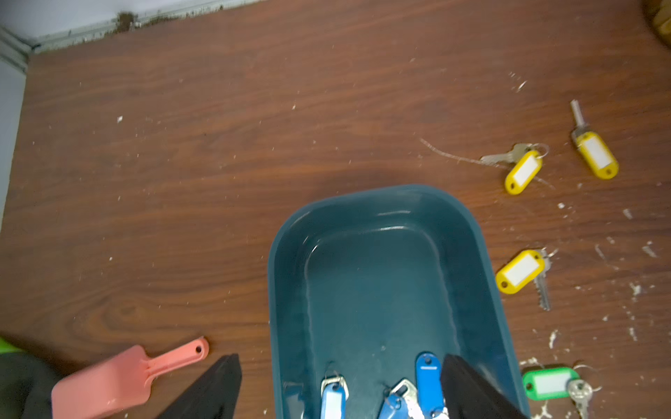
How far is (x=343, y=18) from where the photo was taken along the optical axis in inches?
12.30

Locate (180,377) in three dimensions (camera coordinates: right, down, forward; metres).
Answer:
(-0.158, 0.147, 0.237)

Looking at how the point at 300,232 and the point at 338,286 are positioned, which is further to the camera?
the point at 338,286

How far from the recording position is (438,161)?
256mm

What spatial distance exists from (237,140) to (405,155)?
0.670ft

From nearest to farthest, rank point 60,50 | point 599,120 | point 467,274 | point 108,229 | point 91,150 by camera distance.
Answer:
point 467,274 < point 599,120 < point 108,229 < point 91,150 < point 60,50

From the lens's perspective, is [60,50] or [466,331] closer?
[466,331]

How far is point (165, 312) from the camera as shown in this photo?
254 mm

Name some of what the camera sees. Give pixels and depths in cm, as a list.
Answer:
- pink plastic scoop [126,377]: 22.7 cm

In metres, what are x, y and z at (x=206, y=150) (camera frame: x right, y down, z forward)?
(-0.162, -0.084, 0.294)

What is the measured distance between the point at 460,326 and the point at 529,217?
126 mm

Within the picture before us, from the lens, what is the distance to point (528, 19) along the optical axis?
284 millimetres

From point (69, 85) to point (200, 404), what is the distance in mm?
505

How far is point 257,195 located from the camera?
0.895 feet

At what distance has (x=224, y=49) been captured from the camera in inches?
12.77

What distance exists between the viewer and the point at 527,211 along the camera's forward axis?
23.5 cm

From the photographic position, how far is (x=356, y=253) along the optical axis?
0.794ft

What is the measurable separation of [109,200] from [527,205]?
0.482 metres
